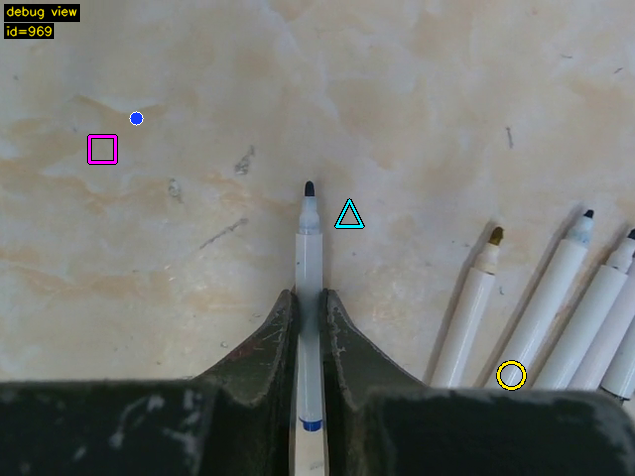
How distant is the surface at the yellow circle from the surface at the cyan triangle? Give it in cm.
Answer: Roughly 8.4 cm
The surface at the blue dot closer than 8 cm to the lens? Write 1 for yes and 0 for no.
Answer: 0
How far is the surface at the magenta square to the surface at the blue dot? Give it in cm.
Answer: Roughly 1.5 cm
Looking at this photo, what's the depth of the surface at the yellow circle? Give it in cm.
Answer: Roughly 15.5 cm
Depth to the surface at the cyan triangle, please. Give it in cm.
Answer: Roughly 14.8 cm
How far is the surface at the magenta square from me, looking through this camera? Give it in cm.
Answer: Roughly 14.1 cm
